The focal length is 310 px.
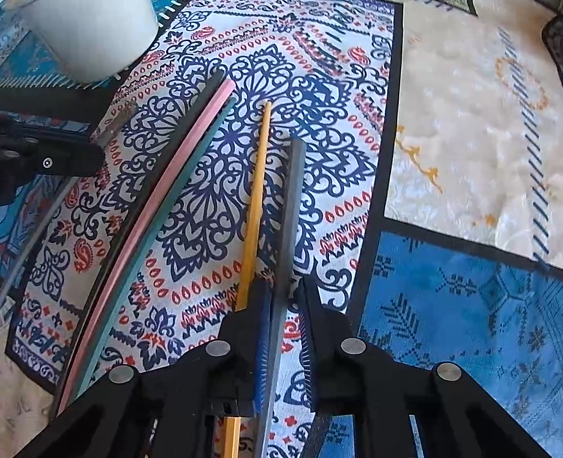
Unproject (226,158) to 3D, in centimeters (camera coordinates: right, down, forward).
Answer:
(-2.7, -3.5, 15.1)

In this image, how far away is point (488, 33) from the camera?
18.6cm

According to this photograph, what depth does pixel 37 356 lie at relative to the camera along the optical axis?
0.394ft

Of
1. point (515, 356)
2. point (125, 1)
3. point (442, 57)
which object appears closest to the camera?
point (515, 356)

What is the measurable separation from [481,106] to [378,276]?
134mm

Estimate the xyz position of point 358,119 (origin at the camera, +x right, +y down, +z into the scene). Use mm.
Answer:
(42, -58, 157)

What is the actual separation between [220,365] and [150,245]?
8.4 centimetres

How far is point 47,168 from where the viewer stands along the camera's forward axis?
110 mm

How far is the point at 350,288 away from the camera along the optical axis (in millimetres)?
129

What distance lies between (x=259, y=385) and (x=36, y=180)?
0.610 feet

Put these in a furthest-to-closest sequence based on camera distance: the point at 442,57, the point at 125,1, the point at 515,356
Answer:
the point at 442,57 → the point at 125,1 → the point at 515,356

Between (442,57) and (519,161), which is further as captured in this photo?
(442,57)

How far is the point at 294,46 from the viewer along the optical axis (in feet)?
0.576

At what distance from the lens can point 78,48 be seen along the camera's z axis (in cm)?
14.2

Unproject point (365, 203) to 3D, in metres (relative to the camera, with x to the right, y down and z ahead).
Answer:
(0.039, -0.012, 0.142)

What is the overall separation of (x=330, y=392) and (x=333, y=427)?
63mm

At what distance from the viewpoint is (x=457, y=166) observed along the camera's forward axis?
0.478 feet

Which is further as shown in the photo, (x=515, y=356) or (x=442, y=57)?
(x=442, y=57)

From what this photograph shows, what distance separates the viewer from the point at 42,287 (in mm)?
132

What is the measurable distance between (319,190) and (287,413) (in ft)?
0.332

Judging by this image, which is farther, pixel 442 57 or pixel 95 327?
pixel 442 57

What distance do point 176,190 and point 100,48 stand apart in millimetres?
118

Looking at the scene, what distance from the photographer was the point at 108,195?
5.77 inches
